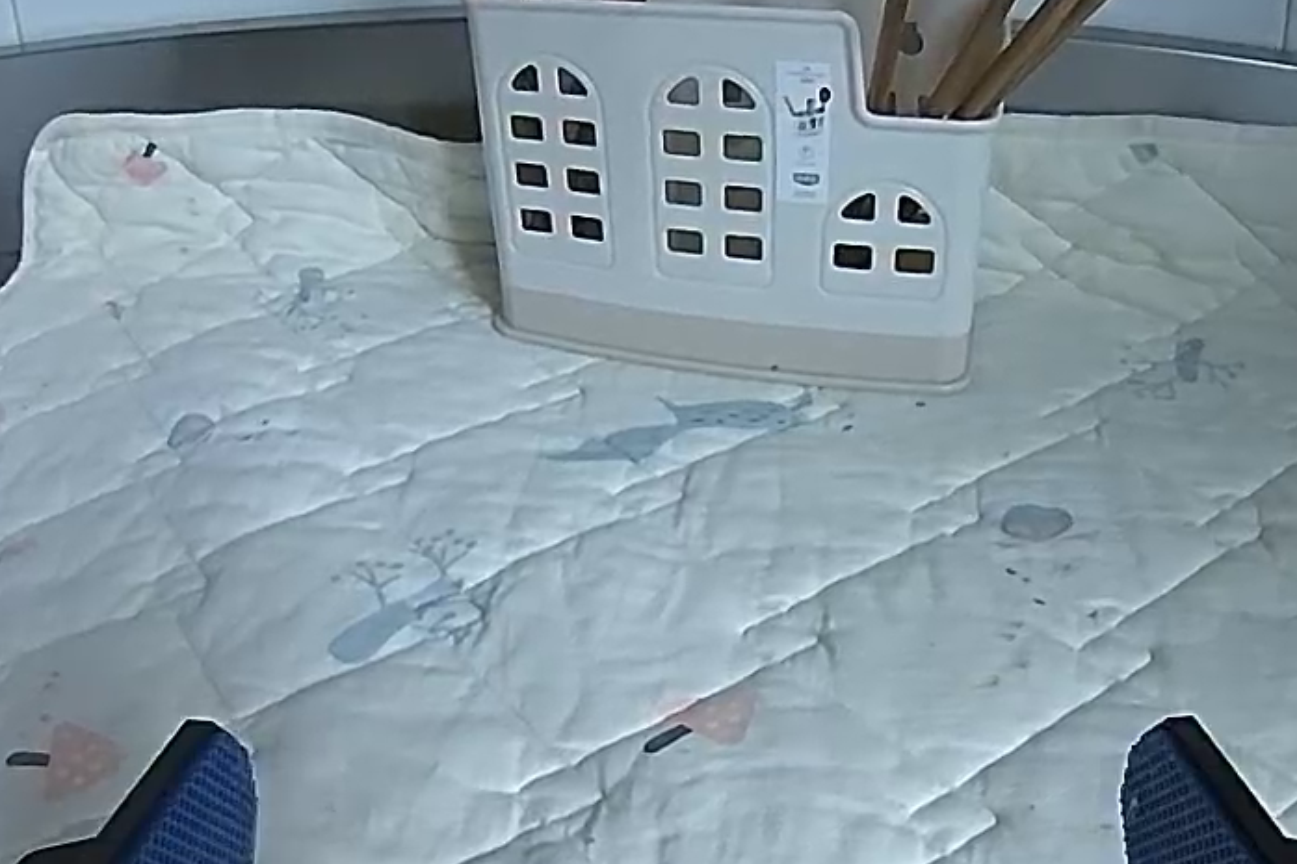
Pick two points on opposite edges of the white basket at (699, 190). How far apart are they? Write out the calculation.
Real span: about 18.6 cm
Opposite edges: (486, 159), (985, 186)
Span in pixels = sqrt((985 - 486)^2 + (186 - 159)^2) = 500 px
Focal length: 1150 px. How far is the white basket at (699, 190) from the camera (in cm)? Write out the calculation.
Distance = focal length * real span / span in pixels = 1150 * 18.6 / 500 = 42.8 cm
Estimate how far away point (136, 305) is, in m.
0.504
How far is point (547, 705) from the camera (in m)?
0.296
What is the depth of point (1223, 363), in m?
0.432
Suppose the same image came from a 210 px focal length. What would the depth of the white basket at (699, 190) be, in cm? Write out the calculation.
Distance = focal length * real span / span in pixels = 210 * 18.6 / 500 = 7.8 cm
